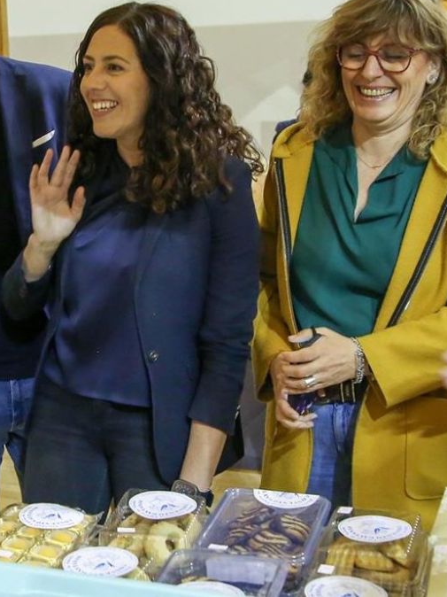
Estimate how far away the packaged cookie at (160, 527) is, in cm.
146.7
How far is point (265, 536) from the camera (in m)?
1.438
